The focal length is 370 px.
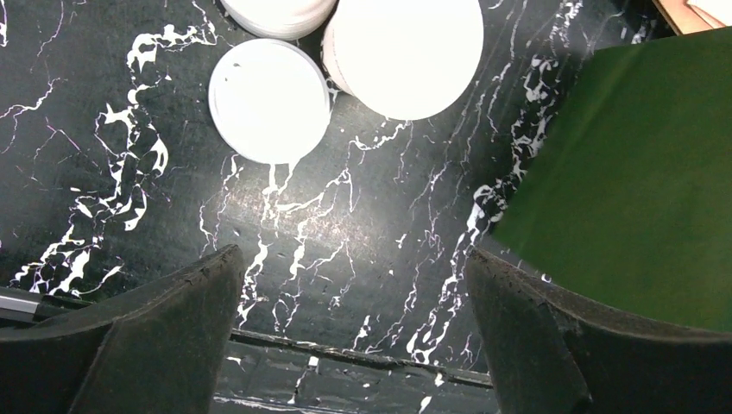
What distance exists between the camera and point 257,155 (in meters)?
0.289

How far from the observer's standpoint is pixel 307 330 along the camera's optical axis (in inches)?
14.68

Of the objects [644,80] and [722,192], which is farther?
[644,80]

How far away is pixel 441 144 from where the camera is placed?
354 millimetres

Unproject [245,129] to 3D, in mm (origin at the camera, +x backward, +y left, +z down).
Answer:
(-280, 86, -61)

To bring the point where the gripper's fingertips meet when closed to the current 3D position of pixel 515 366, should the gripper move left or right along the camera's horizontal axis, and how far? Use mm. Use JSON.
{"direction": "right", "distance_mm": 46}

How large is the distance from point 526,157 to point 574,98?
7.0 centimetres

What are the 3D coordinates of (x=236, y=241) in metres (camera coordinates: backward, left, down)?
(-0.324, 0.106, 0.026)

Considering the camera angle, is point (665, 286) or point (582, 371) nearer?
point (582, 371)

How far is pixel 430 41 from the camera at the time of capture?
0.207 metres

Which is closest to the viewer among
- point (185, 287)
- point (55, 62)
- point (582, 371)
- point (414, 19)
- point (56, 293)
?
point (582, 371)

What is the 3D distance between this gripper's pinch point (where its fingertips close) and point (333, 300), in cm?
23.4

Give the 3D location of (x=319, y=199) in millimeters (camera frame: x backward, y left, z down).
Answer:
(-335, 35, -10)

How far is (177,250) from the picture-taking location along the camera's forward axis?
311mm

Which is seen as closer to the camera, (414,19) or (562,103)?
(414,19)

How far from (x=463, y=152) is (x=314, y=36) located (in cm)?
17.4

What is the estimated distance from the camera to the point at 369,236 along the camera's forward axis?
1.185 feet

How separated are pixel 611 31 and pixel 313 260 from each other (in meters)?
0.375

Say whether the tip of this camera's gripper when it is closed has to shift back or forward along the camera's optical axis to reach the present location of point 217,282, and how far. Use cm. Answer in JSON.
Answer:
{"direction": "back", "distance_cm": 2.6}

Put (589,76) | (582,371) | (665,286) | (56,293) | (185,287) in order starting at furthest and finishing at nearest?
(589,76)
(56,293)
(665,286)
(185,287)
(582,371)

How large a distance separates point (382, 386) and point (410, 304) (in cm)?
11.0

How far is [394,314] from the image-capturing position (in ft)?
1.309

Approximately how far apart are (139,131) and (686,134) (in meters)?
0.388

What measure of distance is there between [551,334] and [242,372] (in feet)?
1.153

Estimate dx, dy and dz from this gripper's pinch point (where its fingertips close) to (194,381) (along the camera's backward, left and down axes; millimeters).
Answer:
(43, 45, 32)

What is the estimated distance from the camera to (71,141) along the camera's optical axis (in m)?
0.266

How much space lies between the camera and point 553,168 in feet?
1.128
